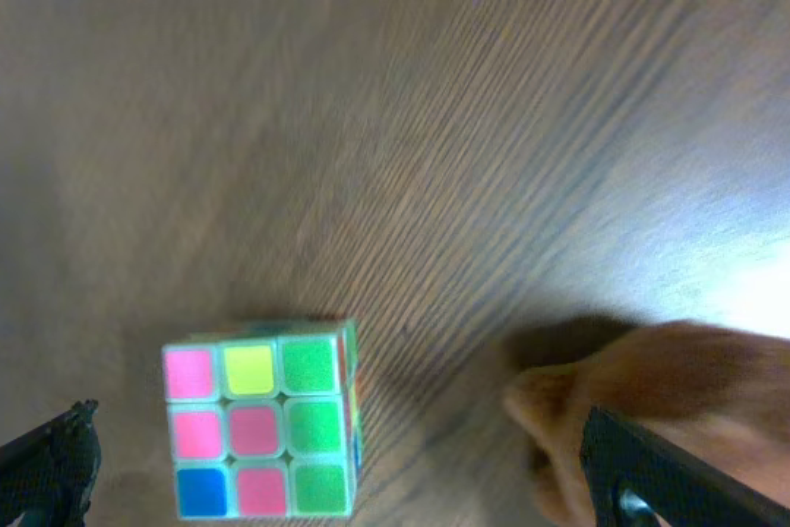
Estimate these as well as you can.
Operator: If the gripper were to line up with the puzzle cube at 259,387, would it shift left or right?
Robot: Left, no doubt.
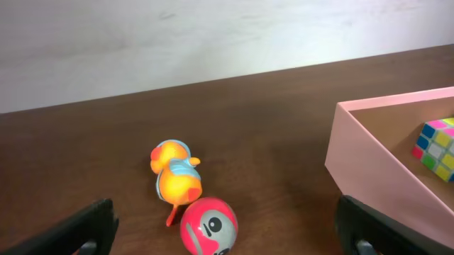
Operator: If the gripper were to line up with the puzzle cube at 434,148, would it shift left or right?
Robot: Right, no doubt.
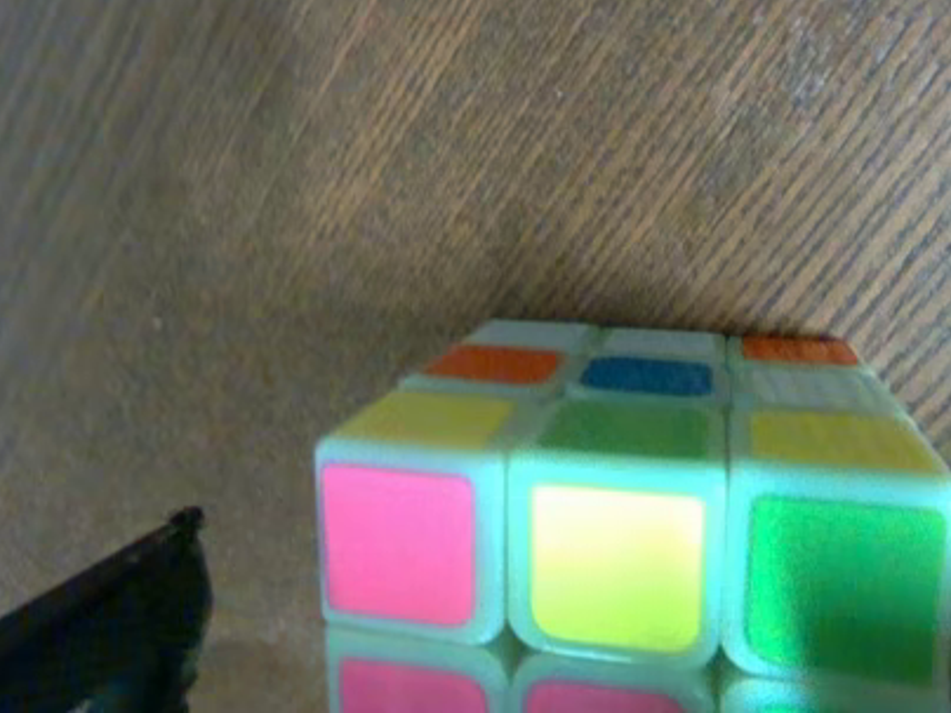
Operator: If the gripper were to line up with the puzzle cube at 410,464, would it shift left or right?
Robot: Left, no doubt.
